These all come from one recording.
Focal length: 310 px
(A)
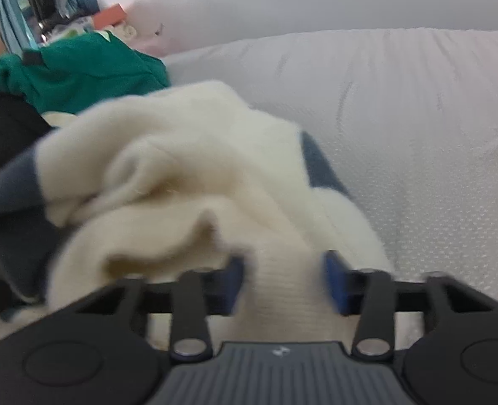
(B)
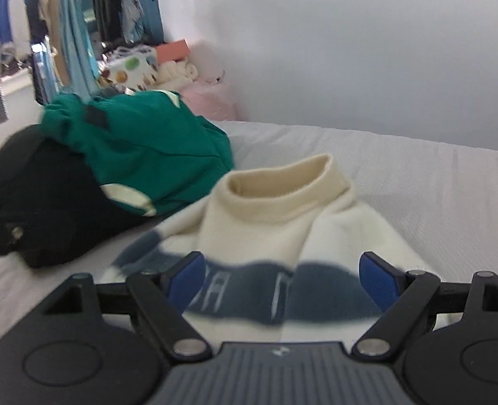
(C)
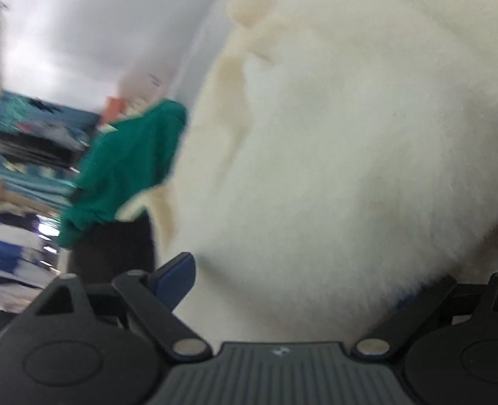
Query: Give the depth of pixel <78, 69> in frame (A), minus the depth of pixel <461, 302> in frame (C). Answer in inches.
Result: 15.4 inches.
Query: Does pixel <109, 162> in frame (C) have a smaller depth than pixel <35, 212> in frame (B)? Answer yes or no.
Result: No.
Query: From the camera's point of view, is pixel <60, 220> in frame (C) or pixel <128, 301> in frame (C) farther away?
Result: Pixel <60, 220> in frame (C).
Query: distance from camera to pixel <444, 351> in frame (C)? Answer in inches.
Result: ~1.9 inches.
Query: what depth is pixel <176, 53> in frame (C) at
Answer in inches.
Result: ~64.3 inches.
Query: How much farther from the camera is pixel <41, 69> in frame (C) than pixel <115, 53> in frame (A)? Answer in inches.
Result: 43.0 inches.
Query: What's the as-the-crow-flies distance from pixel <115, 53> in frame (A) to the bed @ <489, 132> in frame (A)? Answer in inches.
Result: ~24.9 inches.
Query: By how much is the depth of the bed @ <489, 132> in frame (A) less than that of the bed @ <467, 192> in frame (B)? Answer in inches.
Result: 6.9 inches.
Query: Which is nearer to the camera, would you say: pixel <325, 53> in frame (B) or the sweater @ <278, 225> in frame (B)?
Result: The sweater @ <278, 225> in frame (B).
